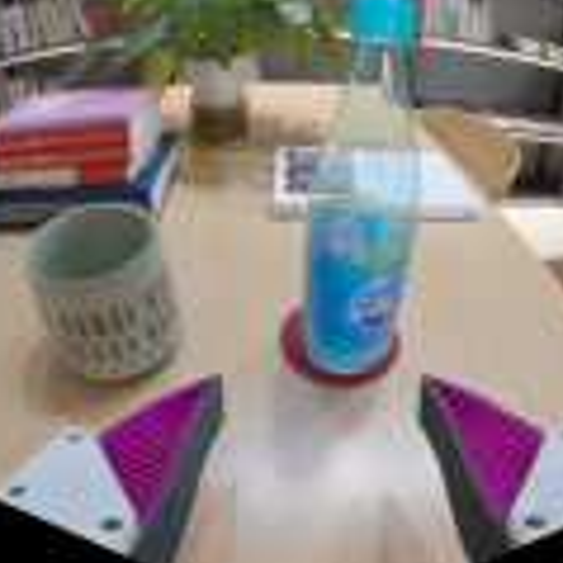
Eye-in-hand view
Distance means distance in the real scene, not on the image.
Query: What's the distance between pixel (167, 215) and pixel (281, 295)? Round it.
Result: 18 centimeters.
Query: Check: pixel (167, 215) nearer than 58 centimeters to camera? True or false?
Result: True.
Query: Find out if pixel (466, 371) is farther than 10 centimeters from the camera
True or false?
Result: True.
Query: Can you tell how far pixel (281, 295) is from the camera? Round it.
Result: 34 centimeters.
